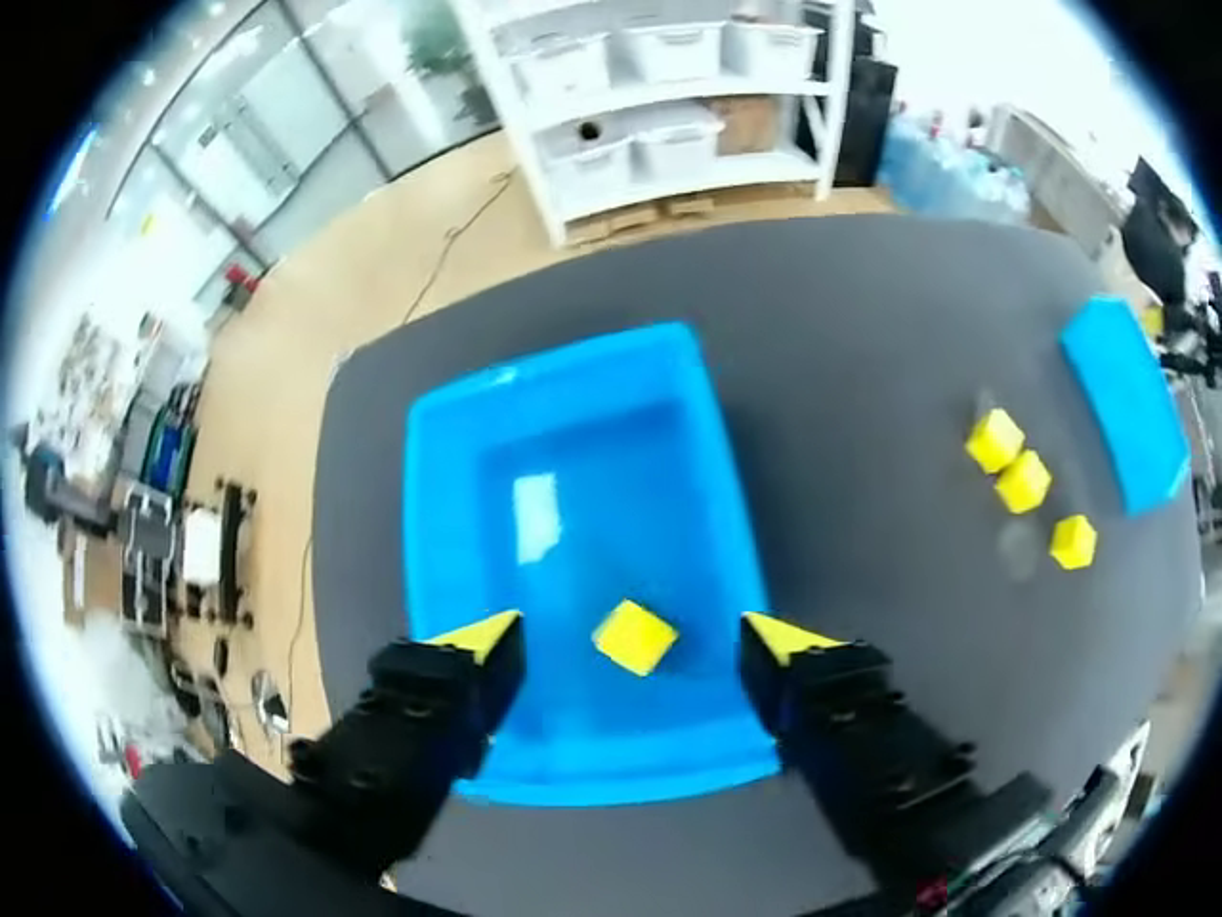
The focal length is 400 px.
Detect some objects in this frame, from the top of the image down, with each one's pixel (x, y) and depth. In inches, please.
white storage bin: [680, 138], 39.0 in
white storage bin: [592, 157], 39.7 in
blue plastic tray: [556, 488], 10.2 in
yellow cube: [632, 637], 7.7 in

